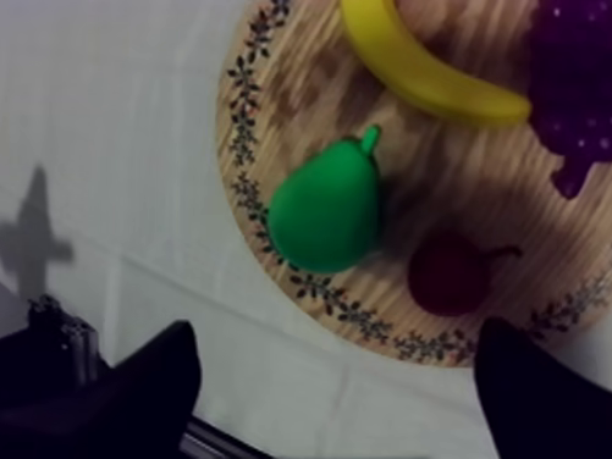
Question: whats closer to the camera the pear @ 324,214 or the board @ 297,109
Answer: The pear

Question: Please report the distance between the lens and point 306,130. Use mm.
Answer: 314 mm

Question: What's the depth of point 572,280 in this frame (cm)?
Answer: 24.8 cm

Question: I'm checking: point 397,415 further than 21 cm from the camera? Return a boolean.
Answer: True

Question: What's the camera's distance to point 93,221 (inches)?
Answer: 16.7 in

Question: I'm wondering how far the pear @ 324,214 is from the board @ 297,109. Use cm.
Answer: 8.6 cm

